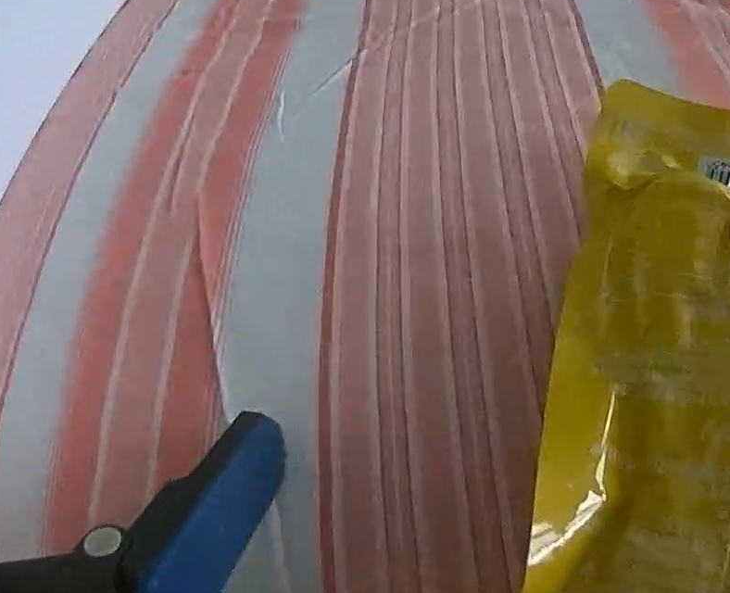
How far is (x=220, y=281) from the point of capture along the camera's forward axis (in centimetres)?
15.1

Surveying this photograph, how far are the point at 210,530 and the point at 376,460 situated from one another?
0.04 meters

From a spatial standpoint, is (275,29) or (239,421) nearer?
(239,421)

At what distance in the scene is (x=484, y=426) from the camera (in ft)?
0.37

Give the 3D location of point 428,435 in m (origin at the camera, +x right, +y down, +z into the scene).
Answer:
(0.012, 0.029, 0.116)

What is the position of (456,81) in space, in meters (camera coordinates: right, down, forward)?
(0.027, -0.069, 0.173)

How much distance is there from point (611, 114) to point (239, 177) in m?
0.11

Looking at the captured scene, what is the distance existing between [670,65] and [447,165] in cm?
8.5

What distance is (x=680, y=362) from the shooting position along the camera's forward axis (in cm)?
8.0

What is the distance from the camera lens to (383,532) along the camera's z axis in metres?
0.11

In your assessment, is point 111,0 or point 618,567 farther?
point 111,0

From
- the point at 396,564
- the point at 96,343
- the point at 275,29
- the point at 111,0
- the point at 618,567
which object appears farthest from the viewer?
the point at 111,0

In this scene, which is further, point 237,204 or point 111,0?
point 111,0

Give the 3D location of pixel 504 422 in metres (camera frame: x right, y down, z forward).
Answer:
(0.028, 0.026, 0.113)

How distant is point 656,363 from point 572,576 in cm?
3.7

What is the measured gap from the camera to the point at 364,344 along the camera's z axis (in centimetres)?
13.1

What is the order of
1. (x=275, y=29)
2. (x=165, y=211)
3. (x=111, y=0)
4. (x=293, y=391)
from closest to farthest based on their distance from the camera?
(x=293, y=391), (x=165, y=211), (x=275, y=29), (x=111, y=0)

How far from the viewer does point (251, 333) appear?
0.14m

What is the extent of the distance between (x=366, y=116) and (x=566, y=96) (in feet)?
0.20

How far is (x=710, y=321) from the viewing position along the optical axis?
79mm

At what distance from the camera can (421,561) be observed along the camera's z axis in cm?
10.3

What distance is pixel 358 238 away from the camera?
0.15m

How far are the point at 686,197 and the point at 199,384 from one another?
4.54 inches
